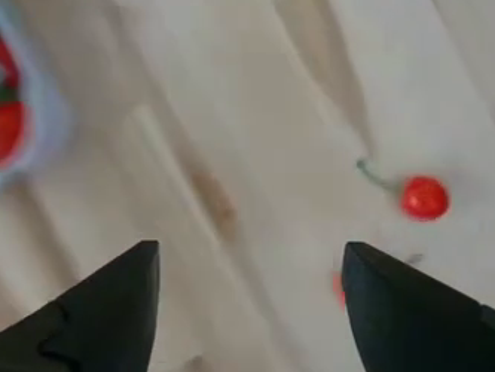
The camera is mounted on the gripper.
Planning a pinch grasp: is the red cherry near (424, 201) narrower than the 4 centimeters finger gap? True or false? true
